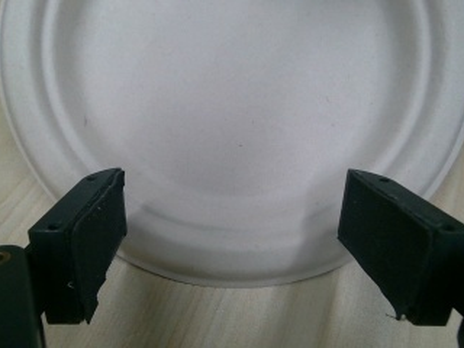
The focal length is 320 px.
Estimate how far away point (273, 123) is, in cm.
11.3
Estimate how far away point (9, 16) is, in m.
0.124
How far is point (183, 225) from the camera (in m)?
0.096
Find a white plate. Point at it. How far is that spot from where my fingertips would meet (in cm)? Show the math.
Where the fingertips would meet: at (234, 195), depth ~ 11.4 cm
White plate: at (235, 97), depth ~ 11.7 cm
Ahead = object depth - fingertip depth = 11.7 - 11.4 = 0.3 cm
Right of the fingertips ~ 0.1 cm
Down from the fingertips ~ -3.6 cm
Straight-line distance = sqrt(ahead**2 + right**2 + down**2) = sqrt(0.3**2 + 0.1**2 + (-3.6)**2) = 3.6 cm
